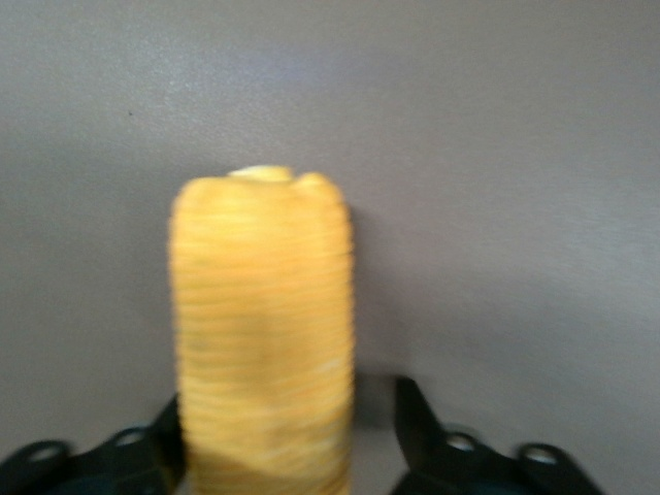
Prompt: Check whether the distance from the camera to the yellow corn @ x=262, y=340 is below 8 centimeters. Return a boolean.
Response: False

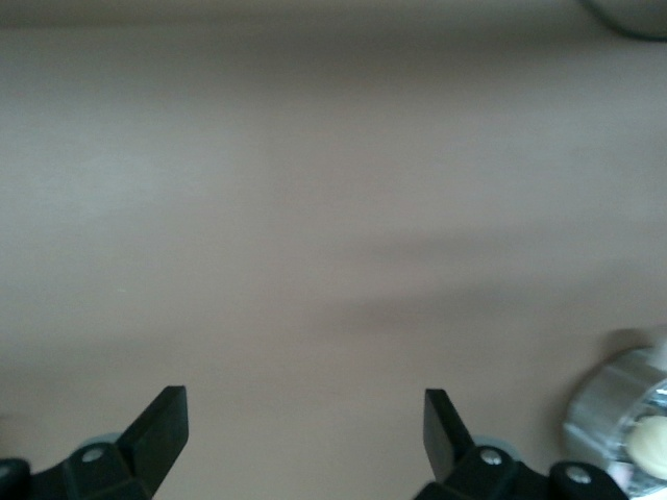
Prompt: Check whether the distance from the camera to the pale bun @ x=648, y=443 is below 100 centimeters. Return a boolean.
Response: True

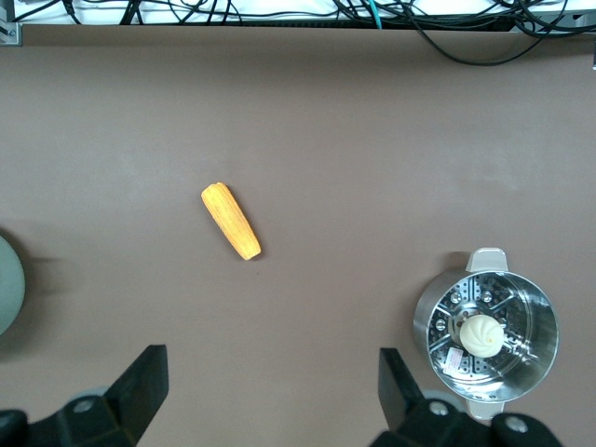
Prompt: Check whether the distance from the camera to the steel steamer pot @ x=521, y=349 is below 29 centimeters. Return a boolean.
Response: False

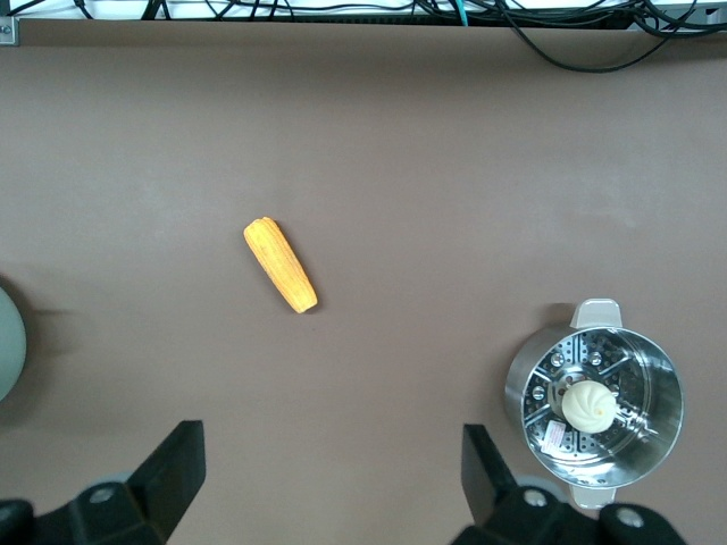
Prompt: Check whether the distance from the camera to the steamer pot @ x=650, y=418 is below 100 centimeters. Return a boolean.
Response: True

